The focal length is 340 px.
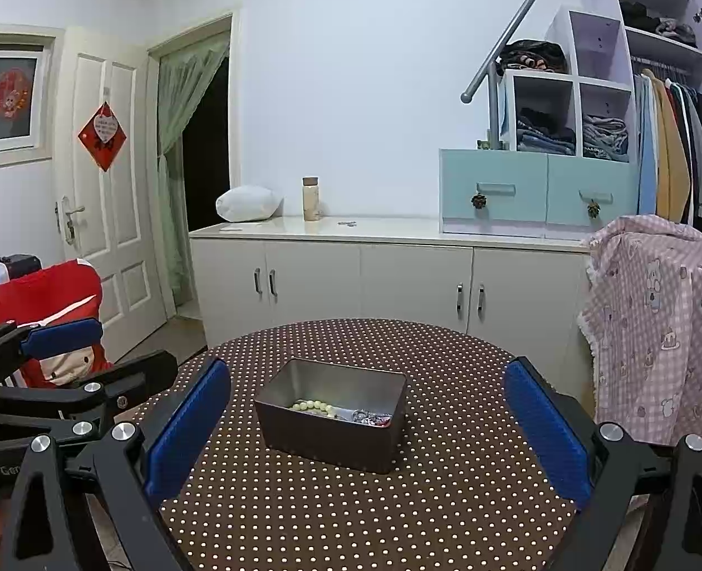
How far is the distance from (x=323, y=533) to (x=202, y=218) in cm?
253.9

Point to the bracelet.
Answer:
(313, 405)

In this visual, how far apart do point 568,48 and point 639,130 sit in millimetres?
378

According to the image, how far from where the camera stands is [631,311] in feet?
2.354

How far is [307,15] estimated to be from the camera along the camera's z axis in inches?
52.43

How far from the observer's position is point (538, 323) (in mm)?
1018

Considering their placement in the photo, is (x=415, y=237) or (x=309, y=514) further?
(x=415, y=237)

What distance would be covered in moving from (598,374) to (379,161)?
4.064 ft

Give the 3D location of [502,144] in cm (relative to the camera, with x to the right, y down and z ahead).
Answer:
(52.2, -48.3, 103.0)

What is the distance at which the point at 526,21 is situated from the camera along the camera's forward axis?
1.027m

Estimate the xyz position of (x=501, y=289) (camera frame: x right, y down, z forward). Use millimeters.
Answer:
(481, 17, 1028)

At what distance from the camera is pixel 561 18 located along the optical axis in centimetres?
77.3

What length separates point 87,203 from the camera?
144.5 centimetres

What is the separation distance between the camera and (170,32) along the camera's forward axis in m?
1.582

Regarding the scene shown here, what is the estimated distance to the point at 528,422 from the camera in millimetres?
93

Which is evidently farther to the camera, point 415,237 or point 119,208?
point 119,208

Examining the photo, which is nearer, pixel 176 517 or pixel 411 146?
pixel 176 517

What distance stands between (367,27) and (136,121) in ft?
5.149
